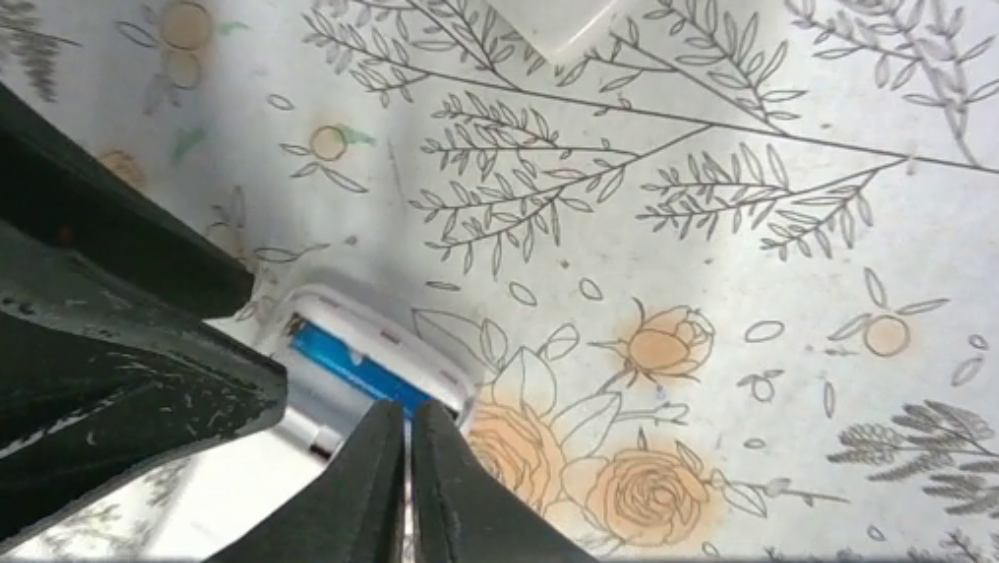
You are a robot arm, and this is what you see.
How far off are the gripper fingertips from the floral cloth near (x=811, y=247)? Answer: approximately 3.9 in
